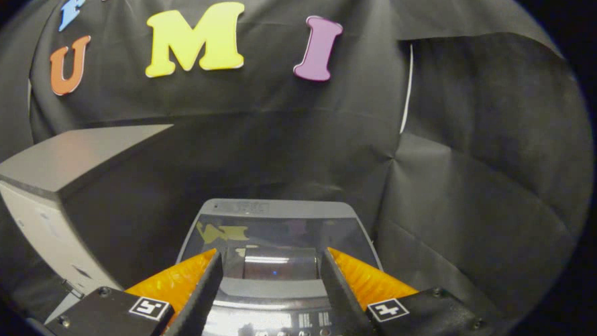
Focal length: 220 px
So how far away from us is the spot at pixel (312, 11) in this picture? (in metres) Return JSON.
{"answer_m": 0.513}

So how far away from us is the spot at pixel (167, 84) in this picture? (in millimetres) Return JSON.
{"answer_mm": 535}

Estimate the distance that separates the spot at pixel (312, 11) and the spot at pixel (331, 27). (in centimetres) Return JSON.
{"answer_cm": 8.9}

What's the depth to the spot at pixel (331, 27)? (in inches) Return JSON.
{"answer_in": 21.6}

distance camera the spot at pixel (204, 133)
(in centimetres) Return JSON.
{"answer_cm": 65.2}

